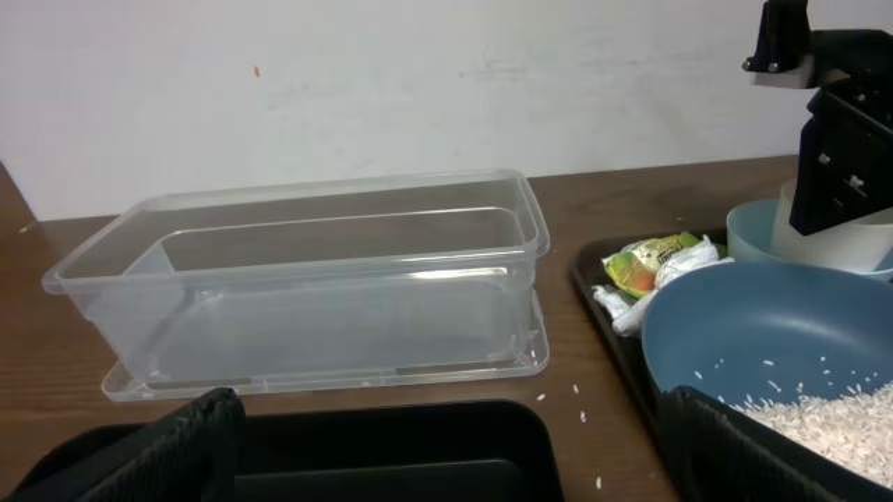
The gripper's remaining advance to be level with the rice @ <842, 427> is 11.5 centimetres.
The lateral offset of the rice @ <842, 427> from the gripper fingertips is 22.3 centimetres right.
